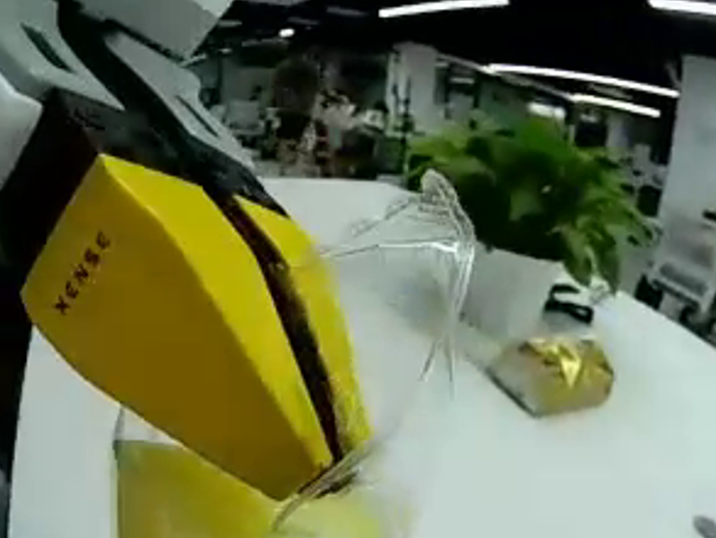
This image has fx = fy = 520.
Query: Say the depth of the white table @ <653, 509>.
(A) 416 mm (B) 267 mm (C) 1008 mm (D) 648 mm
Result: A
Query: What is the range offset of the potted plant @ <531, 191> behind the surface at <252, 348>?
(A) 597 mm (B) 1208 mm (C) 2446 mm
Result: A
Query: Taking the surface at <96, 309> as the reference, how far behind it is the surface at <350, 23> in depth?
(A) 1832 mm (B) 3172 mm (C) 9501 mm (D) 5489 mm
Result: D
